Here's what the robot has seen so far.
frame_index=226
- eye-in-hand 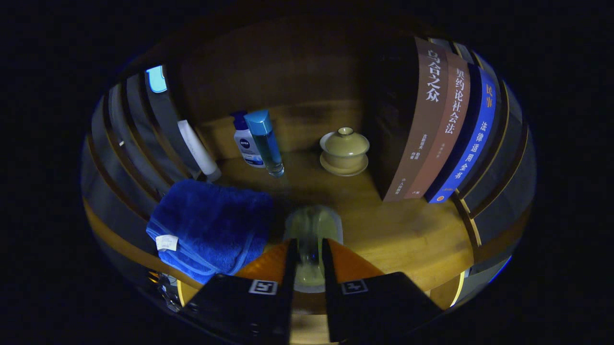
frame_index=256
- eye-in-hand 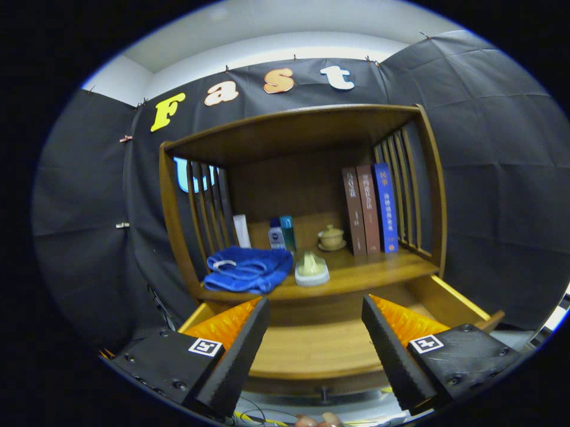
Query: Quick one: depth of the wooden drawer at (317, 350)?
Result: 276 mm.
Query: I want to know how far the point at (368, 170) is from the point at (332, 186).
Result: 188 mm.
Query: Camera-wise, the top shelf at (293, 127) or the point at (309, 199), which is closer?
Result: The top shelf at (293, 127).
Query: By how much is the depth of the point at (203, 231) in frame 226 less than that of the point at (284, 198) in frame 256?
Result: 525 mm.
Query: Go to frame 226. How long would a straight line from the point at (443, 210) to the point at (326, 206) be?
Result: 201 mm.
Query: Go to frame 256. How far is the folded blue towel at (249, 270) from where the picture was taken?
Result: 402 mm.
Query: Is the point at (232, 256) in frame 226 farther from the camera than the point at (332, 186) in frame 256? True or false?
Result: False.
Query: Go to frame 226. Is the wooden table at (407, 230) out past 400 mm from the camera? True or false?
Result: False.
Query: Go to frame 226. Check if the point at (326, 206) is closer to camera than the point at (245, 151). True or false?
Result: True.
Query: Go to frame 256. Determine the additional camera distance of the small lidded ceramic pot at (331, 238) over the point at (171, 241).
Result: 214 mm.
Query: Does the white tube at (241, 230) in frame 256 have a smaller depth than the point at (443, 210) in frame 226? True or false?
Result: False.
